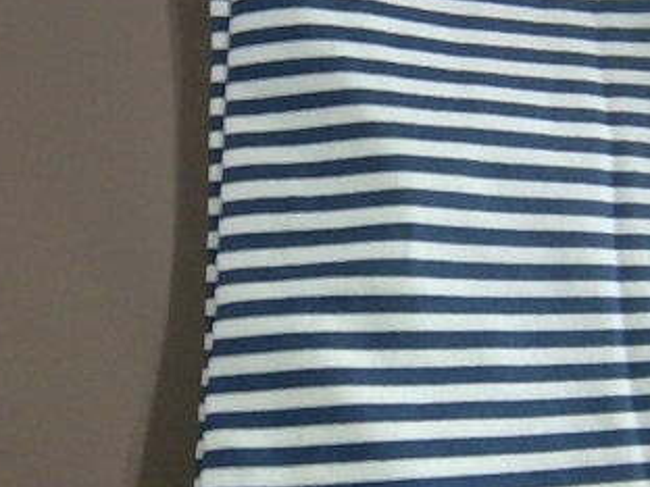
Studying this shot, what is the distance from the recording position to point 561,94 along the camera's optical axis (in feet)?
0.70

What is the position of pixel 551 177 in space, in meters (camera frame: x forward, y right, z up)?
(0.206, 0.046, 0.013)

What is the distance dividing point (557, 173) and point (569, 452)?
5.7 centimetres

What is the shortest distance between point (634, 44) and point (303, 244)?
0.09 metres

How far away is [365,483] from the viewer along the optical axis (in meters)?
0.17

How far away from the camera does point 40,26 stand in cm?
18.0

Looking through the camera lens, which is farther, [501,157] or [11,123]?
[501,157]

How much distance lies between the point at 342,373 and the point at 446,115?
5.8 centimetres

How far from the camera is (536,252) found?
0.654 feet

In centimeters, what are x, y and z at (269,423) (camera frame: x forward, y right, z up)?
(17.1, -1.0, -3.2)

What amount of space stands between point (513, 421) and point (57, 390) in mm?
85

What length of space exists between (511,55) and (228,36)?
0.06 meters

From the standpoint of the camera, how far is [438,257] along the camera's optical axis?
190 mm

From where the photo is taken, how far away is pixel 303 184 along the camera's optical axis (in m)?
0.19

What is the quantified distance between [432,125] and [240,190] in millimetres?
42

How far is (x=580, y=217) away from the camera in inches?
8.10

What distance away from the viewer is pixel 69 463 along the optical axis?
0.525 ft

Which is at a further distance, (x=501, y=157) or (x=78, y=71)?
(x=501, y=157)

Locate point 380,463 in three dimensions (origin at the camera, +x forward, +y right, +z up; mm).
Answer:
(174, 10, -39)

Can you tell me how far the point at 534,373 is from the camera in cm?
19.2
